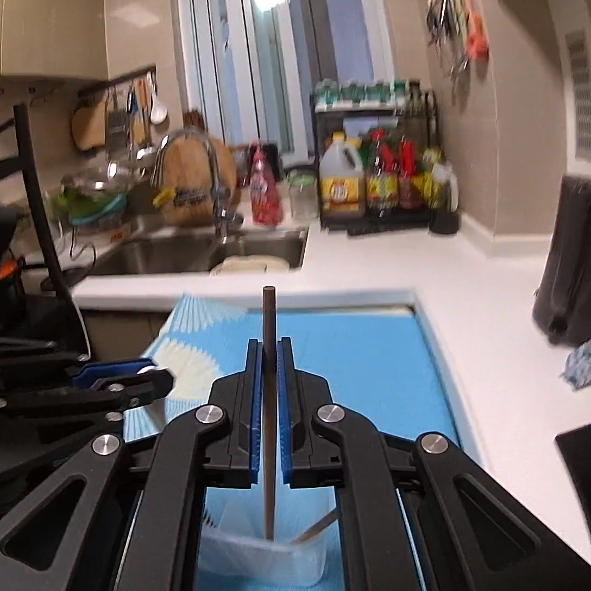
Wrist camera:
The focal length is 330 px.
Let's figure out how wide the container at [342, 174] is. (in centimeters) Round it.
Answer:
13 centimeters.
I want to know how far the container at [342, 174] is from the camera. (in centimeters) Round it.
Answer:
93 centimeters.
